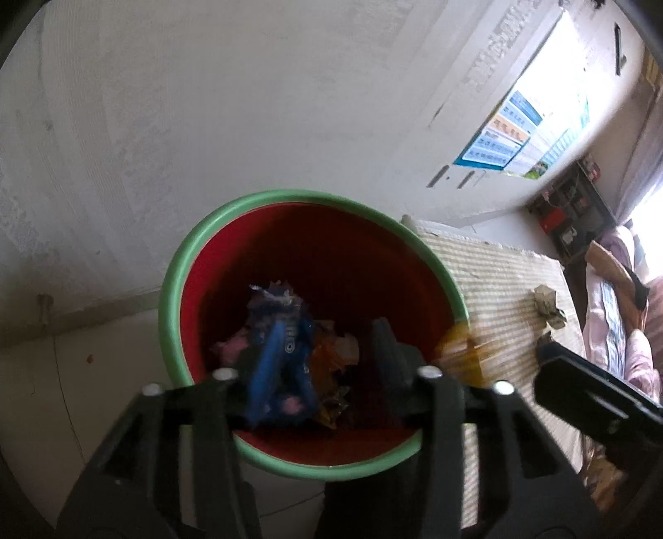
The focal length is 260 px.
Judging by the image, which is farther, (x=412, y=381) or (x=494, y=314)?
(x=494, y=314)

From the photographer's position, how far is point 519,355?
0.257 metres

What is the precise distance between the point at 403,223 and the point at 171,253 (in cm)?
41.8

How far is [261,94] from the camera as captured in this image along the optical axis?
0.251 m

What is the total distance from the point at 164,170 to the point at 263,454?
0.338 m

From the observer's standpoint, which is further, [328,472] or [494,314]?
[494,314]

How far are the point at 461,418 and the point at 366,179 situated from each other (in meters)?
0.504

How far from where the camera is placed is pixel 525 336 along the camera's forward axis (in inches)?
11.07

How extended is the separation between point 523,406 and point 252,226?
22.8 cm

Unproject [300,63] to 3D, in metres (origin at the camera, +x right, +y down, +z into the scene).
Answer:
(-0.035, -0.231, 0.231)

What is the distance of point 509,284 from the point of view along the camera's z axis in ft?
1.056

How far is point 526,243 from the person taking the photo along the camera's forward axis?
145.0 cm

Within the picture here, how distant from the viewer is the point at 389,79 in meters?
0.296

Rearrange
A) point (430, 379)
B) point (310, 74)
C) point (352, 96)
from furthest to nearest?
point (352, 96)
point (310, 74)
point (430, 379)

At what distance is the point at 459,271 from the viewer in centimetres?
28.9

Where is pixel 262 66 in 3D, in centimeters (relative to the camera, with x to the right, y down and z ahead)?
(-7.5, -21.7, 21.7)

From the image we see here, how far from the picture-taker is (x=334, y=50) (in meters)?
0.229
